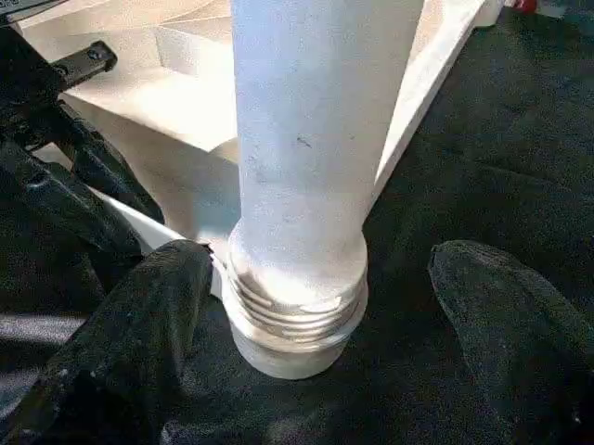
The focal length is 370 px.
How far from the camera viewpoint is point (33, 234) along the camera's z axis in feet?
0.74

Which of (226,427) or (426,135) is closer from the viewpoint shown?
(226,427)

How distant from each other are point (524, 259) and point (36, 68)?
0.933 ft

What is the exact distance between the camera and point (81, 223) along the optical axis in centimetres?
17.2

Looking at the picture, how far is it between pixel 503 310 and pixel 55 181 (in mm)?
180

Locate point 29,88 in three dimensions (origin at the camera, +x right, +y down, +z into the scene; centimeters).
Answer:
(-11.9, -6.1, 16.1)

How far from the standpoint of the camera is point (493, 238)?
0.24 m

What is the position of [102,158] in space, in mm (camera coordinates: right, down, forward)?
(-97, -33, 181)

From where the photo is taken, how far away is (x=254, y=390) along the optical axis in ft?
0.56

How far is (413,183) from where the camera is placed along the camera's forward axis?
0.903 ft

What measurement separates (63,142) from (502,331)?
198 millimetres

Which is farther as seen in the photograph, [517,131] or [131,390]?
[517,131]

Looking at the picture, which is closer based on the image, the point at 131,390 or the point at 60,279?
the point at 131,390

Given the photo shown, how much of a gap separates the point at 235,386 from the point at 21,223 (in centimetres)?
17.4

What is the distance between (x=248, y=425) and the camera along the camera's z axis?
0.16 meters

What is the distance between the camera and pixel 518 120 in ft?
1.14

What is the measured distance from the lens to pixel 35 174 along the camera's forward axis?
0.529 feet
